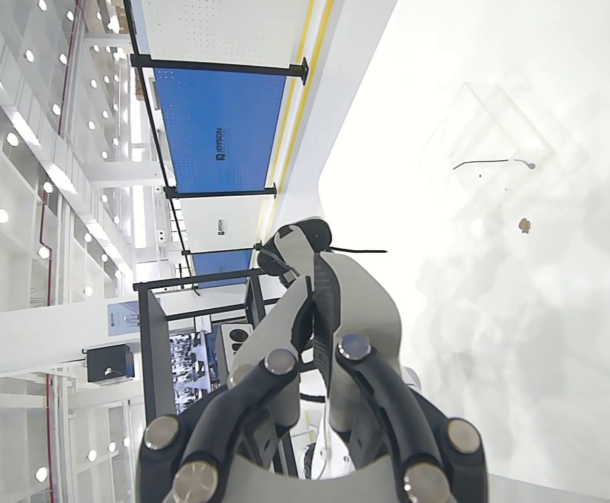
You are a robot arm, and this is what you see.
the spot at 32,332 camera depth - 2.544 m
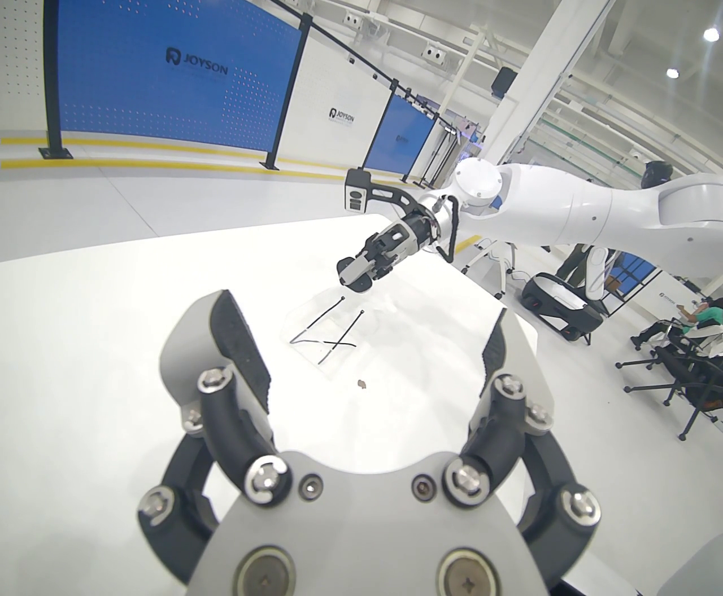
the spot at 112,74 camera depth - 1.290 m
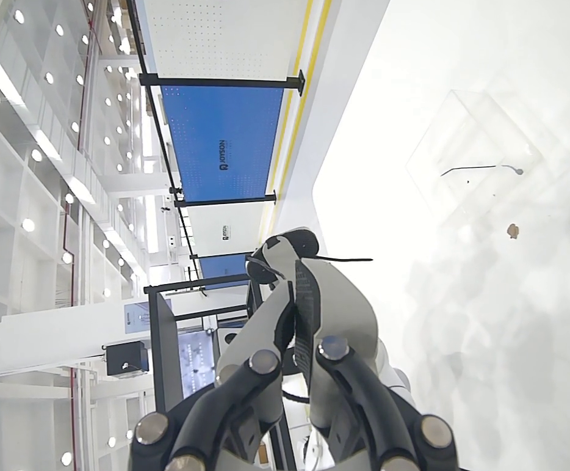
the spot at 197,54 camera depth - 1.668 m
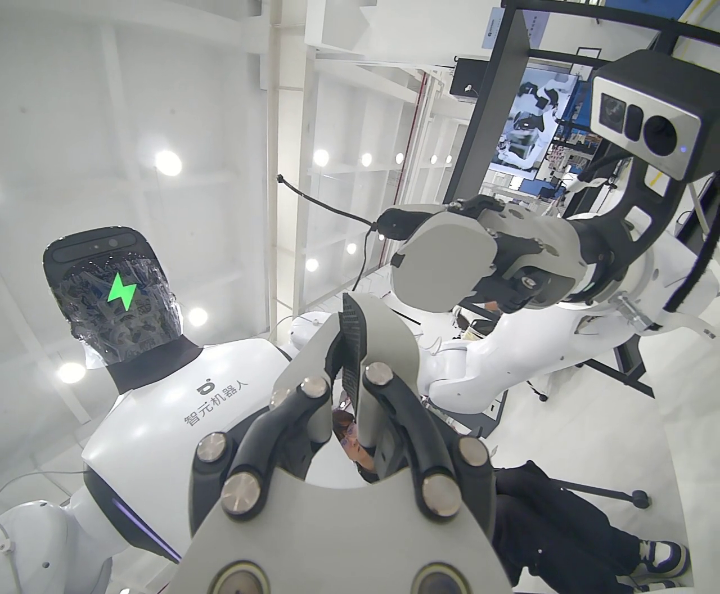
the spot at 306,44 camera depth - 2.286 m
